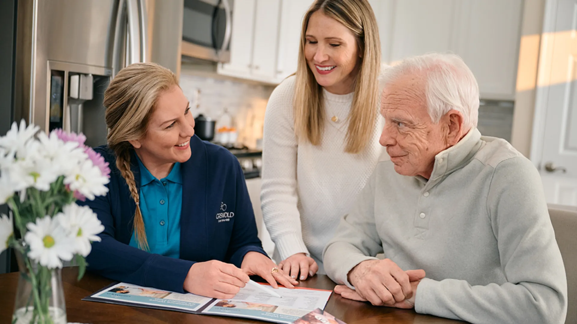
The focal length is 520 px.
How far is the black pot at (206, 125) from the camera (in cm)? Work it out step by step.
Endpoints: (203, 114), (203, 140)
True size ≈ 19.7 cm
Size in the image = 140 - 114 = 26 px
Depth = focal length × true size / size in the image = 520 × 19.7 / 26 = 394.0 cm
